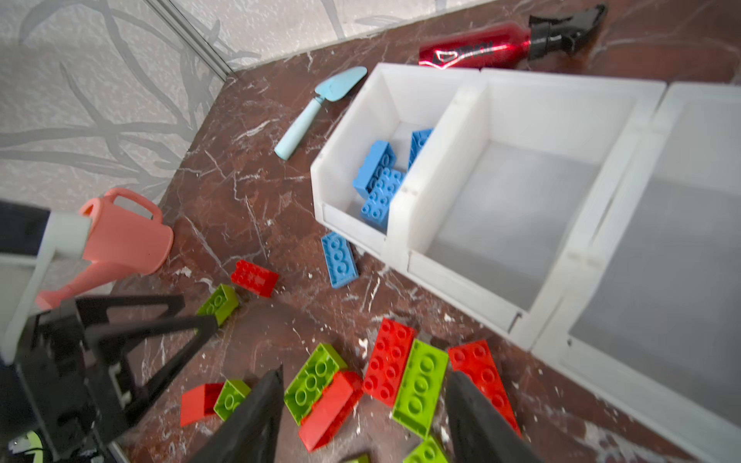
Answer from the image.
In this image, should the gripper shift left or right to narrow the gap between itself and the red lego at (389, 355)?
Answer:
right
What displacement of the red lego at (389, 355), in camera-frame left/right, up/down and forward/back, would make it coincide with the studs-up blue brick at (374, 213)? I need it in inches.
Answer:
0.4 inches left, 4.9 inches up, 2.3 inches forward
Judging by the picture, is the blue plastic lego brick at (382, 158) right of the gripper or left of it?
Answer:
right
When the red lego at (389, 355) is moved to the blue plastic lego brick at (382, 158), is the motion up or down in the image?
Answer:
up
